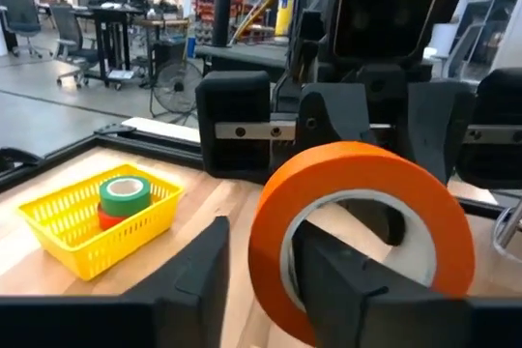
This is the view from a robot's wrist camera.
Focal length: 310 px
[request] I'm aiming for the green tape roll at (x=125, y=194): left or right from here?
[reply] Hmm, left.
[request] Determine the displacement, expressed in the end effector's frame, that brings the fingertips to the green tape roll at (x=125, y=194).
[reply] Move 14.1 centimeters to the left, 9.4 centimeters down and 25.2 centimeters forward.
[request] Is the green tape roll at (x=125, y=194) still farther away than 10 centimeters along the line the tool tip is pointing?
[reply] Yes
